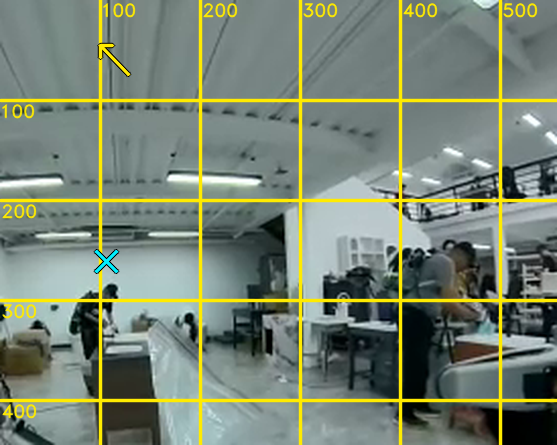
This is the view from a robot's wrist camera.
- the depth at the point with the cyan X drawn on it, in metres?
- Approximately 5.1 meters
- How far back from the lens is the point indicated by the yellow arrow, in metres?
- Approximately 1.9 meters
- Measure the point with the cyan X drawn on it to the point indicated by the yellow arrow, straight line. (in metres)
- Approximately 4.3 meters
